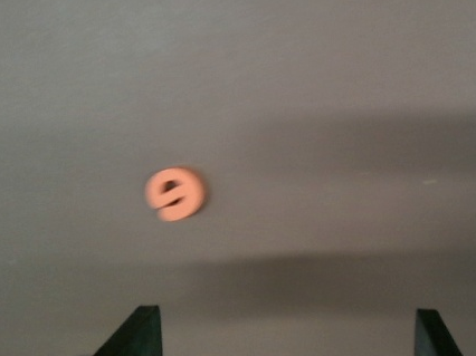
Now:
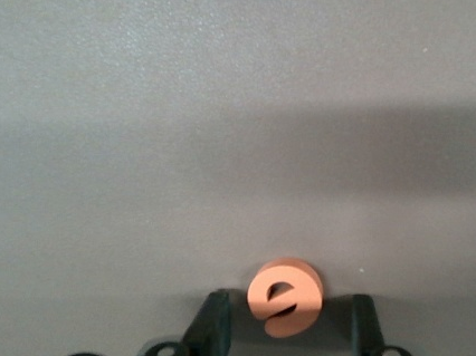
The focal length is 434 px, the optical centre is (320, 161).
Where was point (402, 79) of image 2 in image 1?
[254, 38]
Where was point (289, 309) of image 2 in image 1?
[177, 201]
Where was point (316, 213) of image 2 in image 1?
[198, 133]
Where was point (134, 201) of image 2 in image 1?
[67, 125]
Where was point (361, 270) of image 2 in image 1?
[231, 174]
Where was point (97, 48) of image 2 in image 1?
[37, 13]
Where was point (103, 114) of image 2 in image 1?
[42, 61]
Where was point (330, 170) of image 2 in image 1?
[206, 102]
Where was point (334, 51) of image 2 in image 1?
[206, 18]
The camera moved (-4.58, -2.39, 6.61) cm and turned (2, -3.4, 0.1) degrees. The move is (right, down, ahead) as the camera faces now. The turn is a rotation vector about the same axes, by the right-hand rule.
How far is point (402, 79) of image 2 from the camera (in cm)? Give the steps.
Match in image 1: (254, 38)
Lens distortion: small
Corrected for the turn = (254, 38) rotated by (-2, 3.4, -0.1) degrees = (280, 55)
Shift in x = 280 - 402 = -122 px
Pixels from centre = 280 - 320 = -40 px
Depth = (focal length * move right - pixels from centre * move ahead) / shift = (434 * (-4.58) - (-40) * 6.61) / (-122) = (-1987.72 - (-264.4)) / (-122) = -1723.32 / (-122) = 14.1 cm
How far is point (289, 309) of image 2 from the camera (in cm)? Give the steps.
Match in image 1: (177, 201)
Lens distortion: small
Corrected for the turn = (177, 201) rotated by (-2, 3.4, -0.1) degrees = (205, 216)
Shift in y = 216 - 309 = -93 px
Pixels from centre = 216 - 161 = 55 px
Depth = (focal length * move down - pixels from centre * move ahead) / shift = (434 * (-2.39) - 55 * 6.61) / (-93) = (-1037.26 - 363.55) / (-93) = -1400.81 / (-93) = 15.1 cm
